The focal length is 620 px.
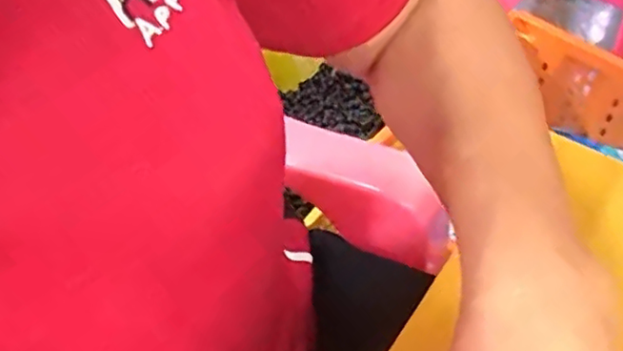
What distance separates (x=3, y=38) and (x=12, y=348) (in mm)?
91

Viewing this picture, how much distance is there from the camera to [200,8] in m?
0.216

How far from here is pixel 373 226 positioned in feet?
1.606

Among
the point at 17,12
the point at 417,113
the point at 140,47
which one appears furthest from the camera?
the point at 417,113

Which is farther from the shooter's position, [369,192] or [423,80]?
[369,192]

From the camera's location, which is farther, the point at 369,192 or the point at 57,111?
the point at 369,192

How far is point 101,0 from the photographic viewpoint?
0.199 meters

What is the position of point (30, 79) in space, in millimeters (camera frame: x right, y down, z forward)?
(-78, -26, 186)

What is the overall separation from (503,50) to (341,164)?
21.4cm

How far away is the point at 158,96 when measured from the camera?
0.213m

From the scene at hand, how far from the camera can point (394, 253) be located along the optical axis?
1.621ft

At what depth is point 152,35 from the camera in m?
0.209

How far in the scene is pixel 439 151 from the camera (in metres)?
0.255

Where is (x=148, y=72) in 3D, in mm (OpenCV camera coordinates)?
(-52, -33, 210)

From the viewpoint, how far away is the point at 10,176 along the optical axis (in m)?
0.183

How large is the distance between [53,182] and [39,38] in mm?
41

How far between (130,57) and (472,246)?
12.8cm

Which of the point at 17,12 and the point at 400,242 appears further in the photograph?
the point at 400,242

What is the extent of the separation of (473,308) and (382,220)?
28.4cm

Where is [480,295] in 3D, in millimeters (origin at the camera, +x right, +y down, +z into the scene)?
(55, 39, 195)

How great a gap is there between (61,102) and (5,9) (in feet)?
0.091

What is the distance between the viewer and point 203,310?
0.254 metres

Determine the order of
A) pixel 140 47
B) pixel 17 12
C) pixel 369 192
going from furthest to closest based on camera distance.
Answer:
pixel 369 192 > pixel 140 47 > pixel 17 12
